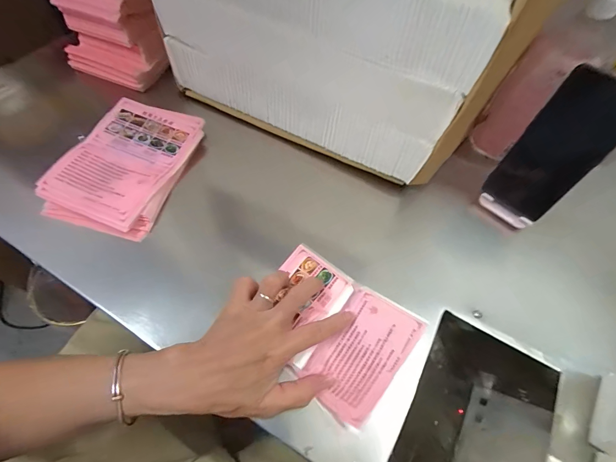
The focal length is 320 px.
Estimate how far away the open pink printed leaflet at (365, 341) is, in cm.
32.7
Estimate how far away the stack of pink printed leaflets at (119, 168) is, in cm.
40.6
